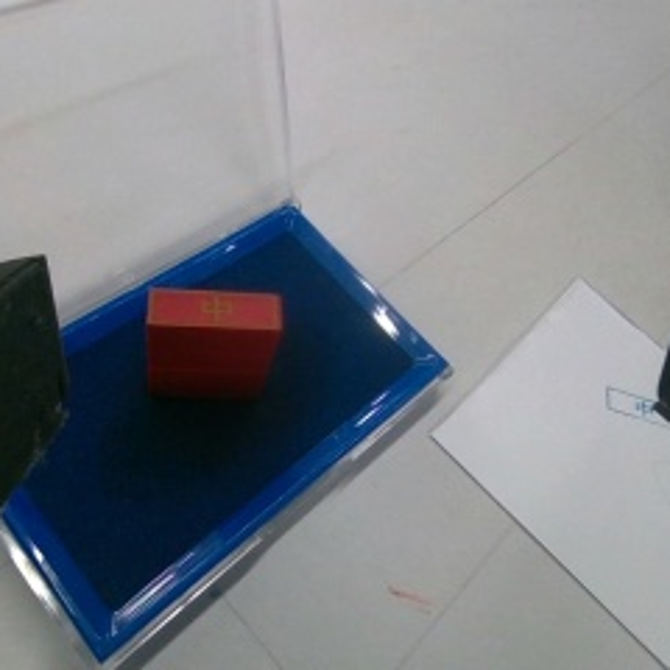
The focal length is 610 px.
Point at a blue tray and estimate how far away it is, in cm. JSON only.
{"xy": [166, 475], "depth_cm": 16.7}
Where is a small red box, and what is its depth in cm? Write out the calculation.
Position in the image: (216, 328)
Edge pixels: (148, 341), (273, 347)
Span in pixels = √((273 - 148)² + (347 - 341)²) = 125 px
Physical span ≈ 3.1 cm
Distance = focal length · physical span / span in pixels = 610 · 3.1 / 125 = 15.1 cm
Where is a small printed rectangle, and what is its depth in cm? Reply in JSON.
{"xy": [626, 403], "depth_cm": 23.1}
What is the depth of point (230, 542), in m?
0.161
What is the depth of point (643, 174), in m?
0.308
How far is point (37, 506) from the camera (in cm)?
15.5
